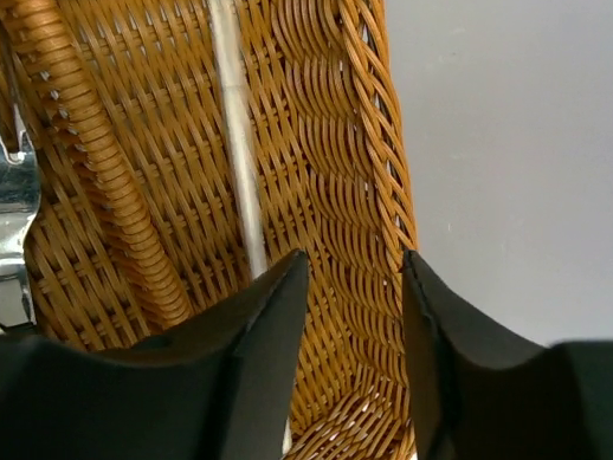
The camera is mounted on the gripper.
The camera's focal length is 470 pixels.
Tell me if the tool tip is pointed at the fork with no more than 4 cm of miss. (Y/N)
N
